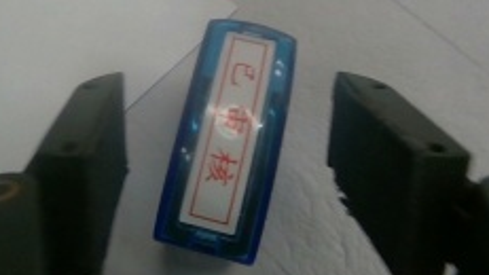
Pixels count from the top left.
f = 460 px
Could a parallel gripper set to 0.3 in close around the blue case? (yes/no)
No.
What is the distance between the camera and the blue case?
3.3 in or so.
What does the blue case measure lengthwise?
It's 1.8 in long.
